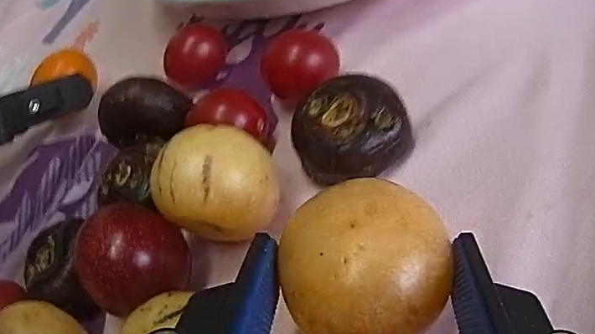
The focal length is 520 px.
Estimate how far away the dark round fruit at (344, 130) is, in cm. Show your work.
True span ~ 3.8 cm
Edges: (295, 148), (405, 109)
Span in the image = sqrt((405 - 295)**2 + (148 - 109)**2) = 117 px
Depth = focal length * true span / span in the image = 520 * 3.8 / 117 = 16.9 cm
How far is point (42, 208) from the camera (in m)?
0.217
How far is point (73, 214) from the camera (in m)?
0.207
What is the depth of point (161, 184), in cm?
14.4
